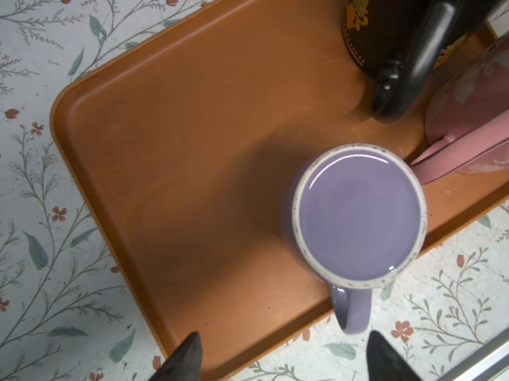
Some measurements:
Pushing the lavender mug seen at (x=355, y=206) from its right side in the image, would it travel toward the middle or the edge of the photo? The middle
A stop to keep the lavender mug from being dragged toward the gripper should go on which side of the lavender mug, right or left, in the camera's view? Left
